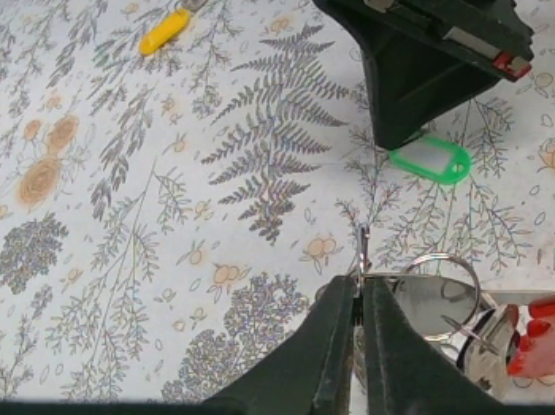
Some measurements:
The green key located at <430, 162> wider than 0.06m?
no
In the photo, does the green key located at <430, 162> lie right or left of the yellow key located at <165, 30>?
right
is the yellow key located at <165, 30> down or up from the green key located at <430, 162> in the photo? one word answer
up
